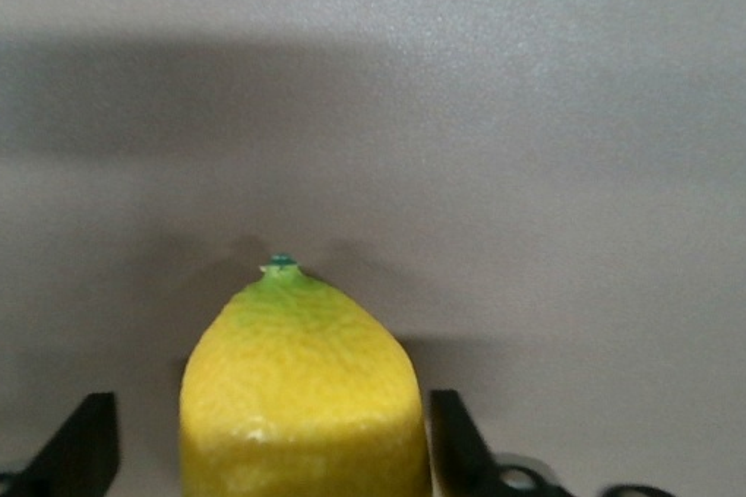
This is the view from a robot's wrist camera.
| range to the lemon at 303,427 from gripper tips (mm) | 58 |
